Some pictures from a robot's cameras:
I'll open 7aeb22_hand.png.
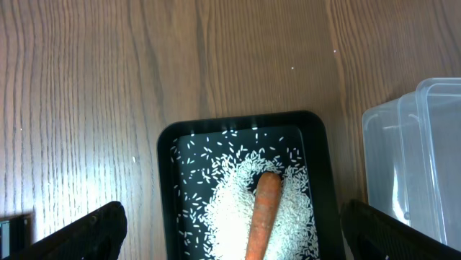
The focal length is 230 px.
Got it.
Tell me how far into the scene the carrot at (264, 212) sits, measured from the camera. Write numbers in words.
twenty-six centimetres

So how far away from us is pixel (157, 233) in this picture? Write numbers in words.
twenty-six centimetres

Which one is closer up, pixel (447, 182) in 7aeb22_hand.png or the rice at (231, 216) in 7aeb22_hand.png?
the rice at (231, 216) in 7aeb22_hand.png

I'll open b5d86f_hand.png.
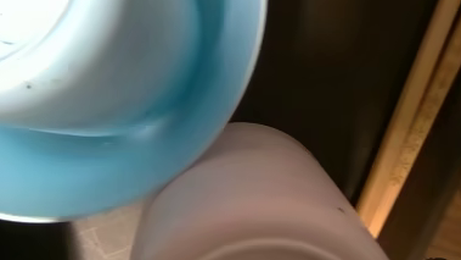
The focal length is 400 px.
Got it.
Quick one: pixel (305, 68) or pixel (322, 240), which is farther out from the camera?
pixel (305, 68)

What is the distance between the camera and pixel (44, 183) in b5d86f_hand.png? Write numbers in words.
eleven centimetres

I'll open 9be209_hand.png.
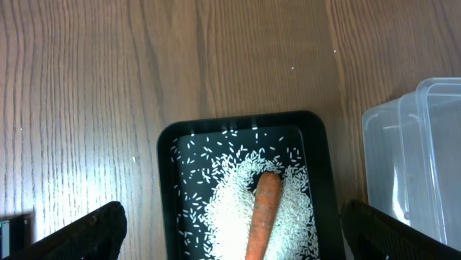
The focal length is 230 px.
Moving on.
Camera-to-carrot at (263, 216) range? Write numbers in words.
twenty-six centimetres

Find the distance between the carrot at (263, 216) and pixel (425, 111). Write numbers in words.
twenty centimetres

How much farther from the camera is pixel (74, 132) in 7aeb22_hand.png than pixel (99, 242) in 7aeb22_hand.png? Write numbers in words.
eighteen centimetres

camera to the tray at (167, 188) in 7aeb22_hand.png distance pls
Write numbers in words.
twenty-five centimetres

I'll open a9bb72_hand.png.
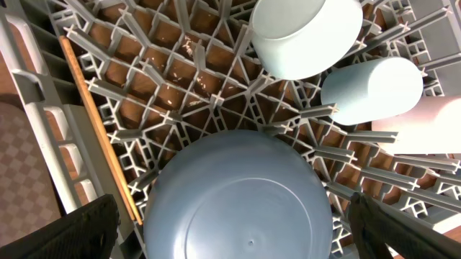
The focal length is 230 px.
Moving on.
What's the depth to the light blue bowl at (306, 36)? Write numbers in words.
twenty-two centimetres

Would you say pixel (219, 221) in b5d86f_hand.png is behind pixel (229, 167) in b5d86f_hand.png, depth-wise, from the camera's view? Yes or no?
no

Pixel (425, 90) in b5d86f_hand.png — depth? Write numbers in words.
fifteen centimetres

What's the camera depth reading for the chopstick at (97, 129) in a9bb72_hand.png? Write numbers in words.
twenty-eight centimetres

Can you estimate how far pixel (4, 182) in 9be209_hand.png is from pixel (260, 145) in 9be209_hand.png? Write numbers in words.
twenty-eight centimetres

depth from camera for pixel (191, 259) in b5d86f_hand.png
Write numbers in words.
seven centimetres

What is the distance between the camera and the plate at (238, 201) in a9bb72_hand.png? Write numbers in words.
twenty-one centimetres

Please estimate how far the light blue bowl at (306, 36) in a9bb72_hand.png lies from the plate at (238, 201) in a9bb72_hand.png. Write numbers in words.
sixteen centimetres

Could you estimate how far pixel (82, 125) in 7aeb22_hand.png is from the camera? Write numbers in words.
twenty-six centimetres

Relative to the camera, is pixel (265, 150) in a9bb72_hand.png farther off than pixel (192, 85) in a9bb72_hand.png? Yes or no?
no

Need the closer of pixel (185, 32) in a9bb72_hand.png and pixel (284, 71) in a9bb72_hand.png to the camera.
pixel (284, 71) in a9bb72_hand.png

